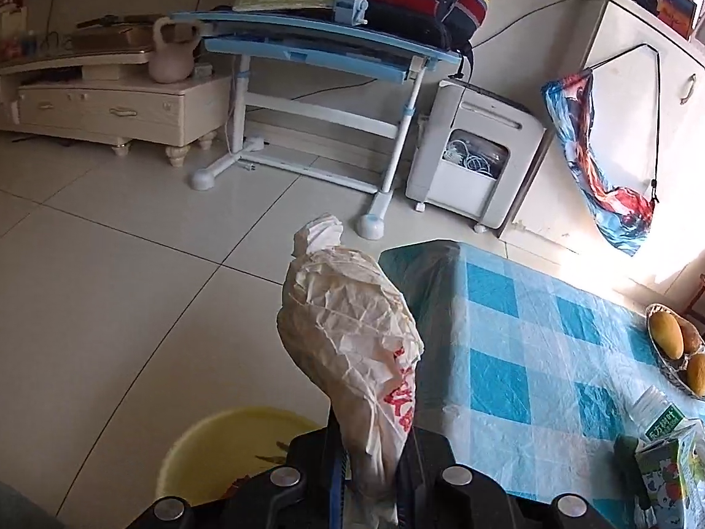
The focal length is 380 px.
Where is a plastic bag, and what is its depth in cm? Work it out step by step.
Position in the image: (346, 325)
Edge pixels: (318, 386), (422, 345)
Span in the image = √((422 - 318)² + (386 - 345)²) = 112 px
Real span ≈ 3.0 cm
Distance from the camera = focal length · real span / span in the image = 380 · 3.0 / 112 = 10.2 cm
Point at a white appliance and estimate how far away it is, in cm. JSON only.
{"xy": [479, 139], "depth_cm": 108.0}
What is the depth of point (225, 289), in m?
0.853
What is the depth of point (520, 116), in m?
0.977
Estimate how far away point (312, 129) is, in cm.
139.4
